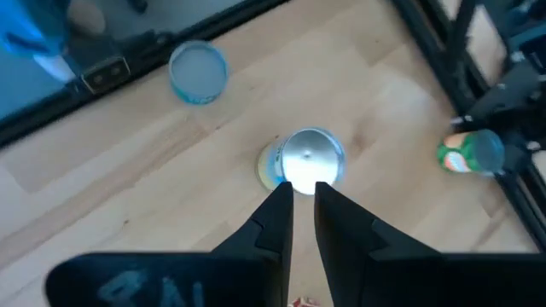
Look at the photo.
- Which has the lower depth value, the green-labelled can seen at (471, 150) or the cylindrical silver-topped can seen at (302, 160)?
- the cylindrical silver-topped can
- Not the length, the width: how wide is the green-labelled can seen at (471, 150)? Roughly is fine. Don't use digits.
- six centimetres
